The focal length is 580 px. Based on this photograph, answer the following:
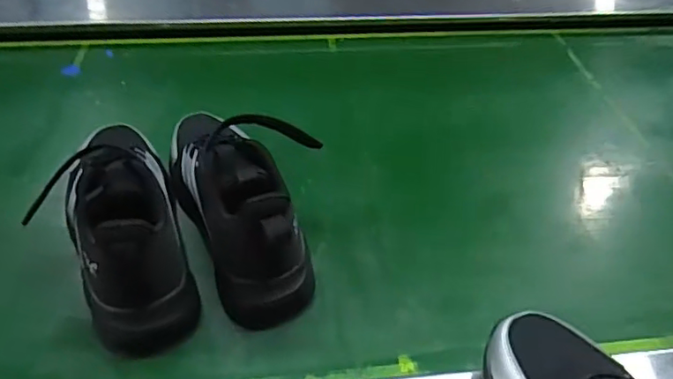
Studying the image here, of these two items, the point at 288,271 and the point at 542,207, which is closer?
the point at 288,271

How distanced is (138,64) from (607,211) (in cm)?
57.9

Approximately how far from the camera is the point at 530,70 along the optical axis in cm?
77.0

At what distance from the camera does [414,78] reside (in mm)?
753

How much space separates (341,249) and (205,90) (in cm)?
29.8

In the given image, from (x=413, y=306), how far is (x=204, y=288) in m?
0.175

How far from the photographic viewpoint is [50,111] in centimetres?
66.2

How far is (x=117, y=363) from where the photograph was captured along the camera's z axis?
42.8 cm

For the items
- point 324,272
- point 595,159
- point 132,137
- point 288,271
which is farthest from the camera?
point 595,159

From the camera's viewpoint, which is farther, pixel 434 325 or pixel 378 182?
pixel 378 182

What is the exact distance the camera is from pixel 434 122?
69.2cm

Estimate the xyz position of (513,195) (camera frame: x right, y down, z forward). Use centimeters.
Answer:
(18.7, 0.6, 60.3)

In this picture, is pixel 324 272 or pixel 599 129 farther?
pixel 599 129

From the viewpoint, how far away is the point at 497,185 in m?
0.616

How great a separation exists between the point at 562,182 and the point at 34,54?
0.675 meters

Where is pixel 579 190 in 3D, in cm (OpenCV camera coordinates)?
(25.6, 0.1, 60.0)

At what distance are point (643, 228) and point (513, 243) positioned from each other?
0.128 metres

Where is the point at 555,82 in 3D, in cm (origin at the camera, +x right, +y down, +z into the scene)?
(28.7, -14.1, 75.3)

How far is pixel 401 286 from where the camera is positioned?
1.628 feet

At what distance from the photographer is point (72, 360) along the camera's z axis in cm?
43.4

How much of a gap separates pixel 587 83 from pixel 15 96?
706 mm

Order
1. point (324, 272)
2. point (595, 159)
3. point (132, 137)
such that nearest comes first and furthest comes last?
point (324, 272), point (132, 137), point (595, 159)

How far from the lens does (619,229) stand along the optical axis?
0.555 meters
